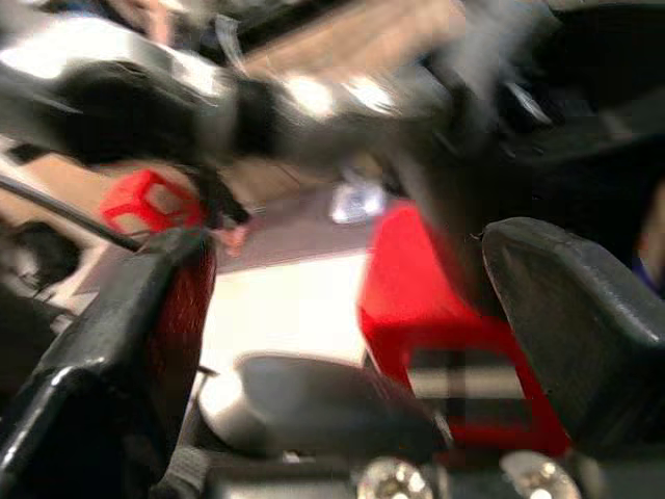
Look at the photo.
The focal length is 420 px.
So is point (211, 67) further from the camera than 50 centimeters, would you say? Reply YES or NO.

NO

How far into the scene is point (375, 317), counting from the camera? Answer in centimetres.

63.6 centimeters

What depth does the camera see point (244, 21) at? Answer in centimetres.

89.4 centimeters

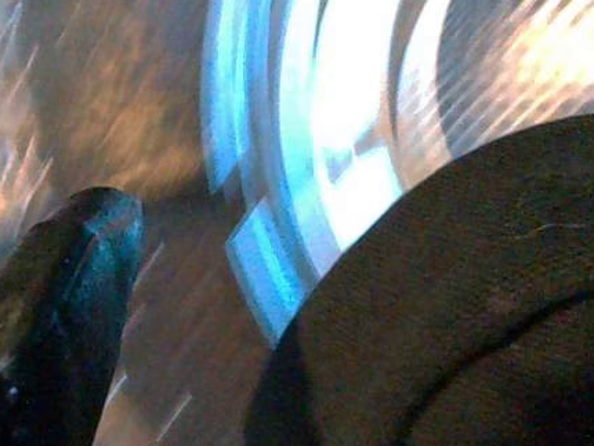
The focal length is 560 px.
So is point (462, 323) further from the camera than 20 centimeters, would you say? Reply YES or NO.

NO

How far into the scene is point (576, 367), counting from the camera? Answer in centimetres.

8.5 centimeters

What depth does the camera see point (404, 4) at? Answer in centimetres.

44.7 centimeters

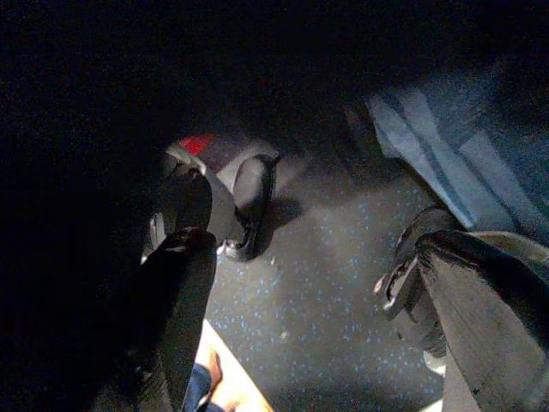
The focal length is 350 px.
So is point (208, 271) further from the camera than 5.1 centimeters, would you say? Reply YES or NO.

YES

How far into the scene is point (293, 363), counting from the camera? Answer in centimetres.

67.2 centimeters

What depth does the camera see point (370, 201) at? Answer in centimetres.

59.9 centimeters

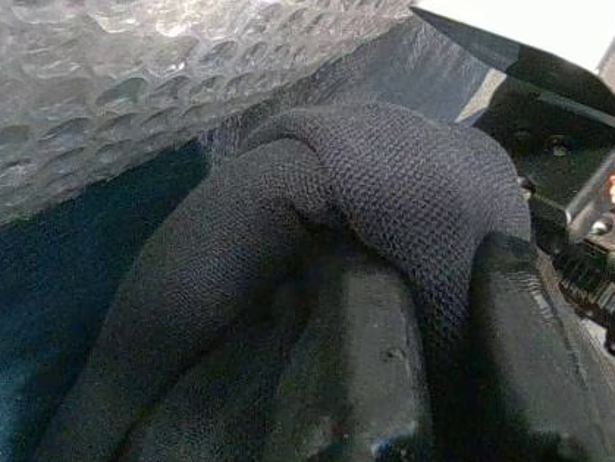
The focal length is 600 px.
So is point (87, 160) further from the camera than 6 centimeters, would you say? Reply YES or NO.

YES

How far into the scene is point (345, 150), counting from the camera? Answer in centimetres.

8.2 centimeters

What depth does the camera see point (548, 389) at? Answer in centimetres.

6.0 centimeters

